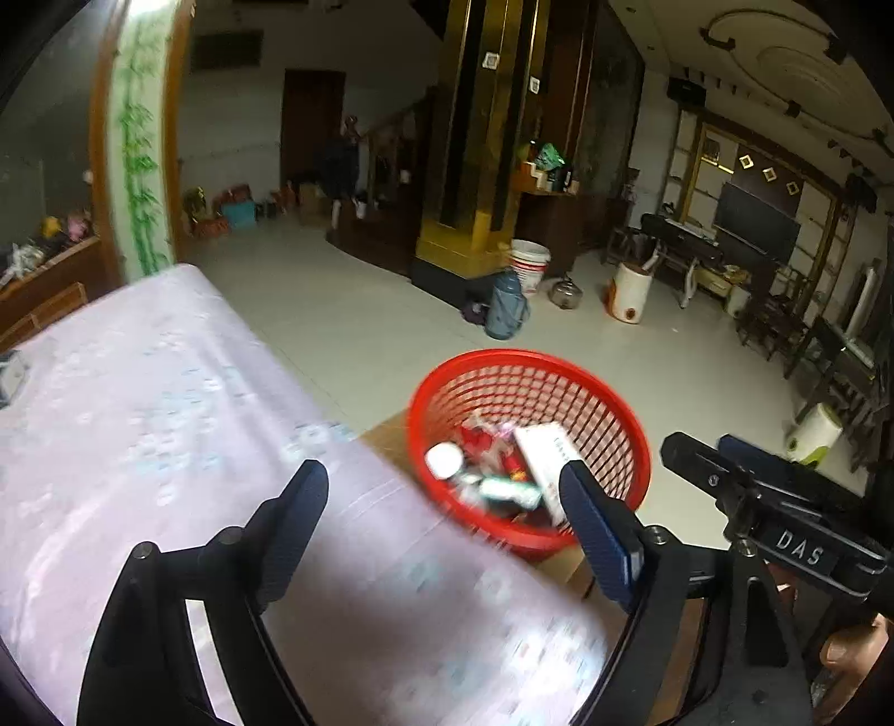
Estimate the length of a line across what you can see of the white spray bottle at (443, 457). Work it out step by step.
Real size ≈ 2.9 cm
Edge pixels: (435, 445), (455, 474)
Size in pixels = √((455 − 435)² + (474 − 445)²) = 35 px
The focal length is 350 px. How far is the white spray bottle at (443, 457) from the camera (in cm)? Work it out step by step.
Depth = focal length × real size / size in pixels = 350 × 2.9 / 35 = 29.0 cm
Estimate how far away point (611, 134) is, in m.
3.17
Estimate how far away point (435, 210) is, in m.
1.86
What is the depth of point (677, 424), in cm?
143.7
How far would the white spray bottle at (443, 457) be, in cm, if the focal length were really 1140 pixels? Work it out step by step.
Depth = focal length × real size / size in pixels = 1140 × 2.9 / 35 = 94.5 cm
